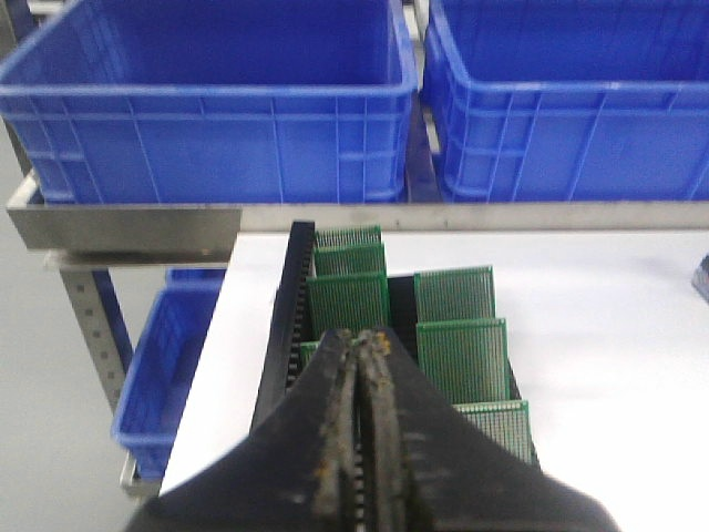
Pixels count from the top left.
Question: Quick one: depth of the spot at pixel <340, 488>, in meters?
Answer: 0.068

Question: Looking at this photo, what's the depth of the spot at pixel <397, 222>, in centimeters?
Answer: 63.2

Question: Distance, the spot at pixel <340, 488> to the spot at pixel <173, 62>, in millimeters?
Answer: 850

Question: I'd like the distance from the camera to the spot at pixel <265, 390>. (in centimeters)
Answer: 32.6

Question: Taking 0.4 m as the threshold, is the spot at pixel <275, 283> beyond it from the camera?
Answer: yes

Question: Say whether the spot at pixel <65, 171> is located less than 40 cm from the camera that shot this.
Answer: no

